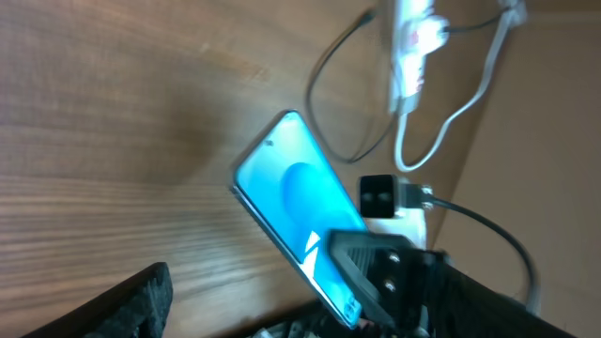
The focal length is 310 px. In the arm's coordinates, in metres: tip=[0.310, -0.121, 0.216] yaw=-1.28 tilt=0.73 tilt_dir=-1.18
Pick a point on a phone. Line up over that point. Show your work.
Phone: pixel (288, 191)
Spot straight below the gripper: (116, 130)
Error right in the image ≈ 0.054 m
Error up in the image ≈ -0.013 m
Image right, in the arm's axes = (cos(yaw), sin(yaw)) = (cos(-1.28), sin(-1.28)) = (0.287, -0.958)
Image up, in the arm's axes = (-sin(yaw), cos(yaw)) = (0.958, 0.287)
Move = error right × image right + error up × image up = 0.054 × (0.287, -0.958) + (-0.013) × (0.958, 0.287) = (0.003, -0.055) m
Goal = tip + move = (0.310, -0.121) + (0.003, -0.055) = (0.313, -0.176) m
Distance to move = √(0.003² + (-0.055)²) = 0.055 m
Lined up before the move (within 0.02 m)? 0.055 ≥ 0.02, so no
